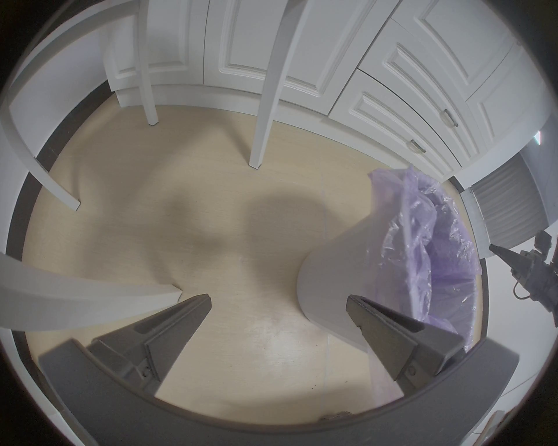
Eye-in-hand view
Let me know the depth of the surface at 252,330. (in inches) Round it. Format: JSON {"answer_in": 9}
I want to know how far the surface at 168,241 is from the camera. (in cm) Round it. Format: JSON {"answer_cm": 24}
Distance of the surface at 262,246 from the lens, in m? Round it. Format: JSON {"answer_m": 0.29}
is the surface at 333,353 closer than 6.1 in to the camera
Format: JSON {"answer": false}
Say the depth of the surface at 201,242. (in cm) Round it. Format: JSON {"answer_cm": 26}
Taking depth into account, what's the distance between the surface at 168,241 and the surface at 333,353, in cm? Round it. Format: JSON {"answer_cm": 40}
